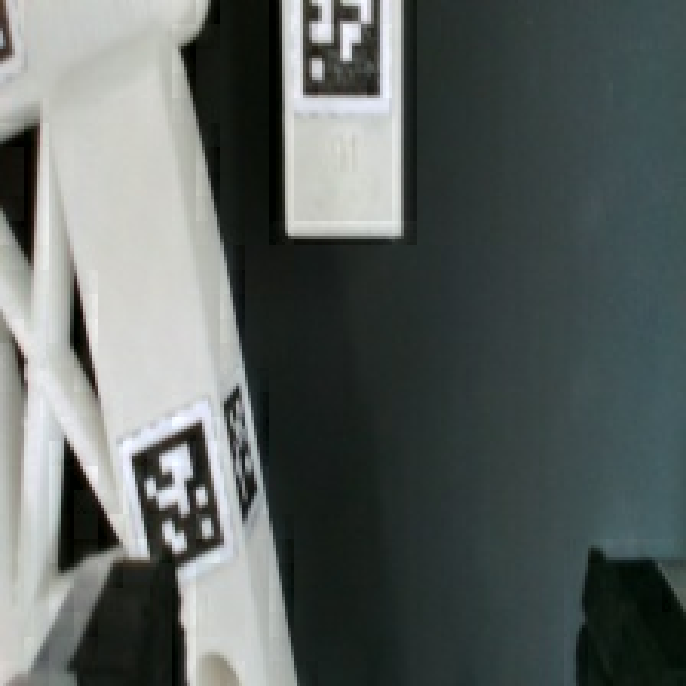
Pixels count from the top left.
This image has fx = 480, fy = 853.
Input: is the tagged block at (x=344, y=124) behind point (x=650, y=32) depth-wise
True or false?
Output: False
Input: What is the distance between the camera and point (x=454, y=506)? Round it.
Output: 16 centimeters
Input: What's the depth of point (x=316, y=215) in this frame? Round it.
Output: 13 centimeters
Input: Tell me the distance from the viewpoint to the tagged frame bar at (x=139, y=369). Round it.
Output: 13 centimeters
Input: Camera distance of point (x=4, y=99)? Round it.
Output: 14 centimeters
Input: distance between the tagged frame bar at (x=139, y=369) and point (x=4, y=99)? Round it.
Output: 6 centimeters
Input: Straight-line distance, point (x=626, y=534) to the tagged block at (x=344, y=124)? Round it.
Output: 12 centimeters
